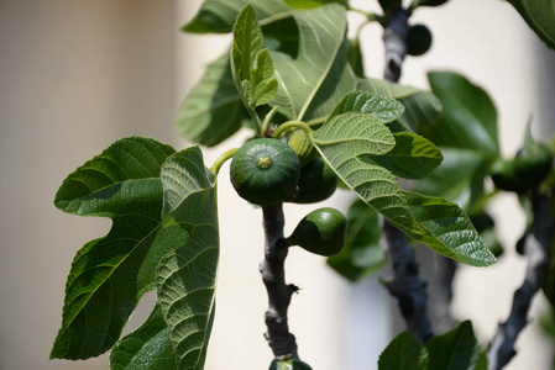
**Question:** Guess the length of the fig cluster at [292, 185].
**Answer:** 3.1 inches

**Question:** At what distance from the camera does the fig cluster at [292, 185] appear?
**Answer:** 24.7 inches

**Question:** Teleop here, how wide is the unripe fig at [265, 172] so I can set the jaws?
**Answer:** 1.5 inches

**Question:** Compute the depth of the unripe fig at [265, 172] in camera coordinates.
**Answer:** 24.1 inches

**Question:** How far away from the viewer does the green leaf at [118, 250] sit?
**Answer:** 25.7 inches

